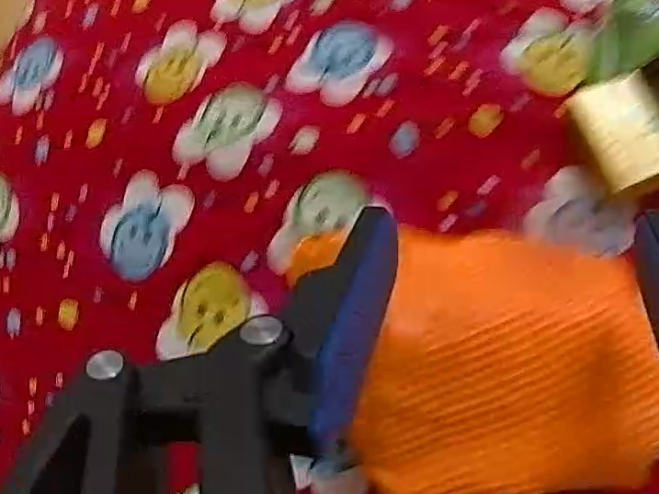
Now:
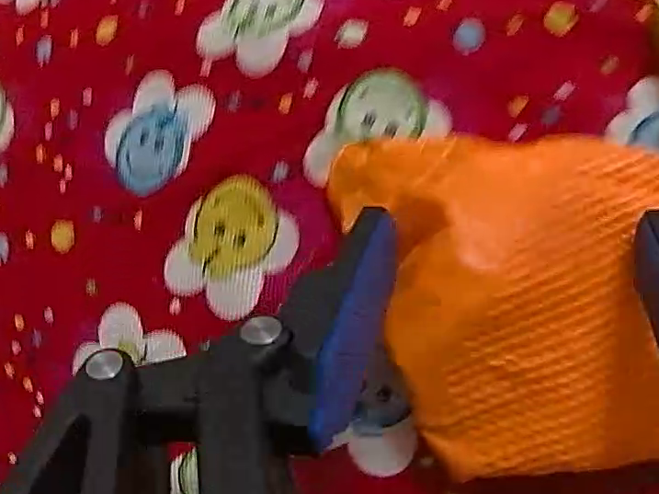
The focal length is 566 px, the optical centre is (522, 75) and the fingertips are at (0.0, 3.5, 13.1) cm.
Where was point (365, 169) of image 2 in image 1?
[318, 258]
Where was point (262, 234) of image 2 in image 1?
[237, 312]
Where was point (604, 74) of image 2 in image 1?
[524, 168]
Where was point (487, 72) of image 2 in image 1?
[420, 172]
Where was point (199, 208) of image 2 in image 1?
[184, 291]
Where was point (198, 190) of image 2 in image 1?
[182, 276]
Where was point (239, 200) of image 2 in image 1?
[217, 284]
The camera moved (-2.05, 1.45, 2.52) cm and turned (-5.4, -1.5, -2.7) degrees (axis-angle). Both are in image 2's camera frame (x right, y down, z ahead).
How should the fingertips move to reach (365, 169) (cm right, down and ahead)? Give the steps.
Match in image 1: (318, 258)
Lens distortion: too large to triangulate
Depth ≈ 13.7 cm
Right of the camera ≈ -4.0 cm
Down from the camera ≈ 2.4 cm
From the fingertips = (right, down, depth) − fingertips = (-4.0, 2.4, 13.7) − (0.0, 3.5, 13.1) = (-4.0, -1.1, 0.6) cm
If I closed now, would that point be between the fingertips? maybe
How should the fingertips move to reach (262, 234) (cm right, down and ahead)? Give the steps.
Match in image 1: (237, 312)
Lens distortion: too large to triangulate
Depth ≈ 13.9 cm
Right of the camera ≈ -7.1 cm
Down from the camera ≈ 4.4 cm
From the fingertips = (right, down, depth) − fingertips = (-7.1, 4.4, 13.9) − (0.0, 3.5, 13.1) = (-7.1, 0.9, 0.8) cm
If I closed now, would that point be between the fingertips? no
